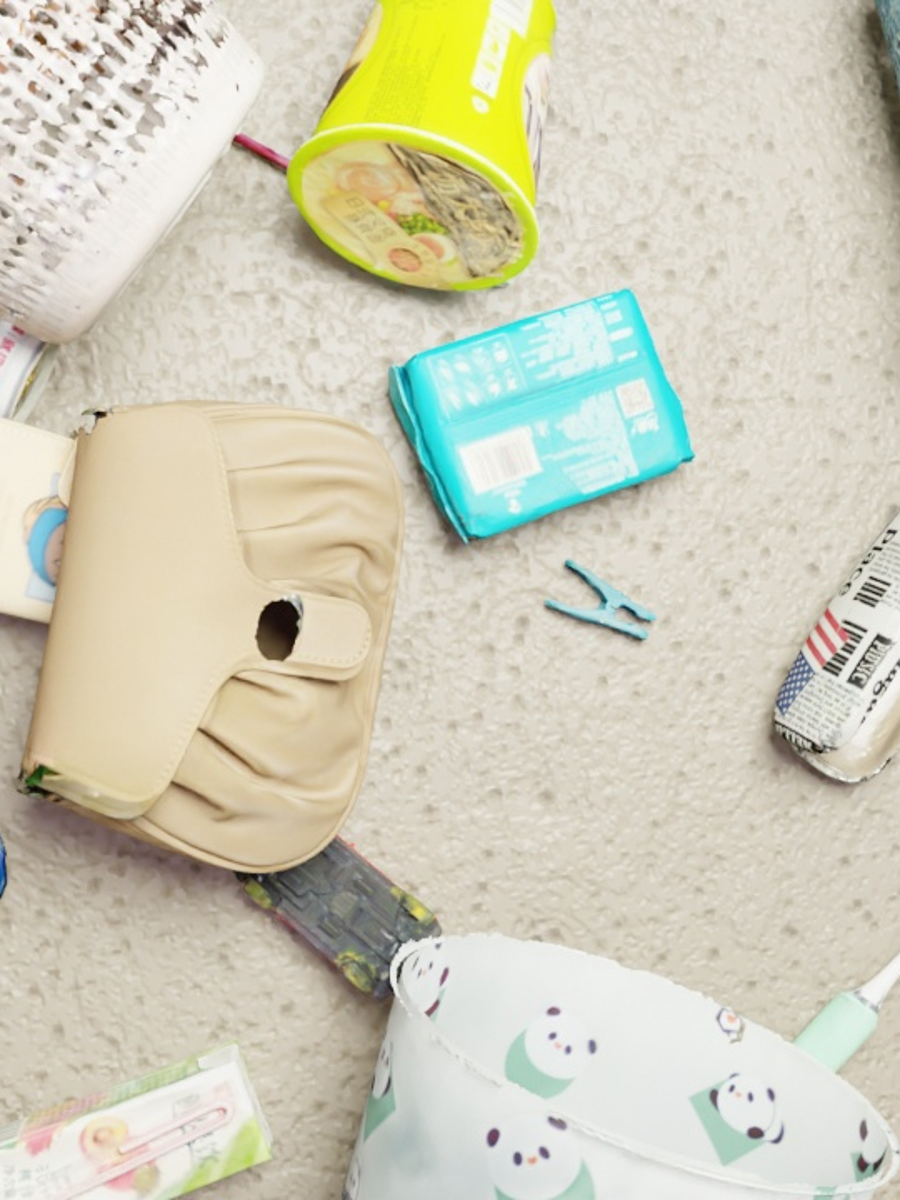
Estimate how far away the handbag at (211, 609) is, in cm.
66.2
